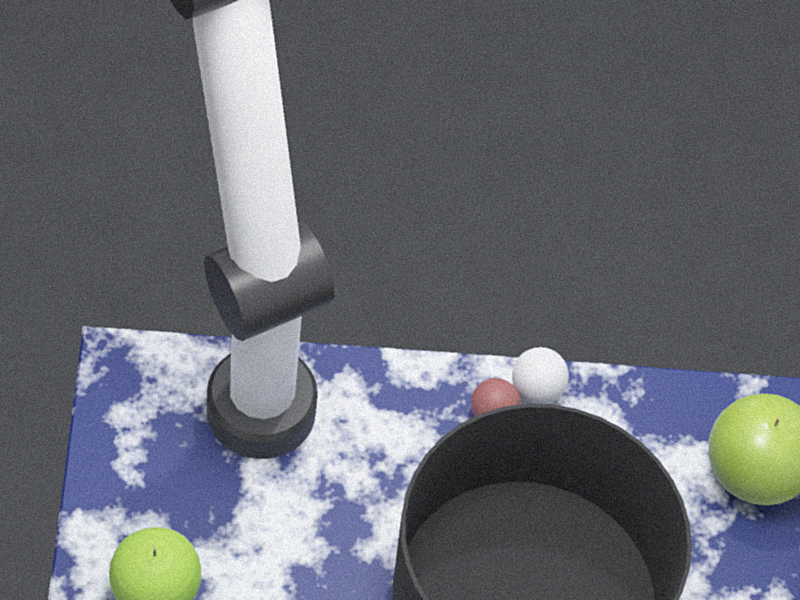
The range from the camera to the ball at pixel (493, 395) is 1.71 m.
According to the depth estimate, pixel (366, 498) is 1.70 m from the camera.
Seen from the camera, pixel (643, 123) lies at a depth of 2.79 m.
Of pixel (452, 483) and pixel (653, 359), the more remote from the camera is pixel (653, 359).
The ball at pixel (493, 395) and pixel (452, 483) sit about 0.08 m from each other.
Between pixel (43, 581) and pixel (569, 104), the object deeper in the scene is pixel (569, 104).
